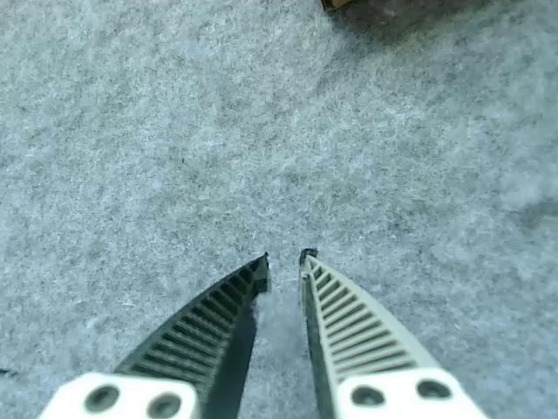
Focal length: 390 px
Is the spot at (431, 127) or the spot at (81, 100) the nearer one?
Answer: spot at (431, 127)
Q: distance between the spot at (540, 372) and the spot at (81, 100)? Give it in m.
Answer: 0.211
In terms of distance from the camera, by what margin does the spot at (52, 373) exceed the spot at (433, 182)? Give it in m.
Answer: 0.036
